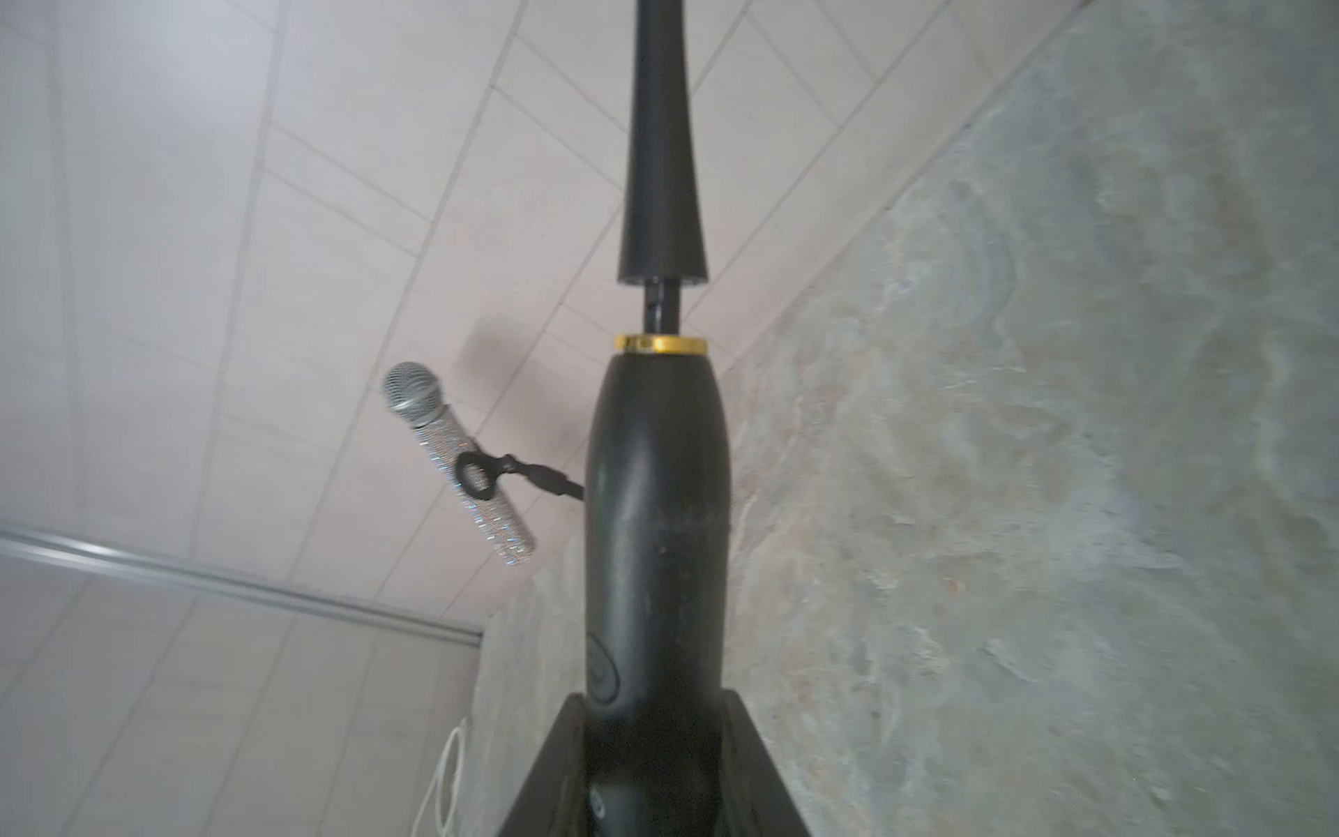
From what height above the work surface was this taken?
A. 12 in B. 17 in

A

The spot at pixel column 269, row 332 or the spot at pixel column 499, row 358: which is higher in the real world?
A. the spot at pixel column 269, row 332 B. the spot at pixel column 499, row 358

A

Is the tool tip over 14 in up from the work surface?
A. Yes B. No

B

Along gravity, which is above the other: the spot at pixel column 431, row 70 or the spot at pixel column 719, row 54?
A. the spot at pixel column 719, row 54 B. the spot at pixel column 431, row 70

B

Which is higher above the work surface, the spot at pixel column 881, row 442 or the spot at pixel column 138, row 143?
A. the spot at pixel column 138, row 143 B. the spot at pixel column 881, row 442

A

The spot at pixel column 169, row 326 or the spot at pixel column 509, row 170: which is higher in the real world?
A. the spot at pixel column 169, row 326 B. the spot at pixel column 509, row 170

A

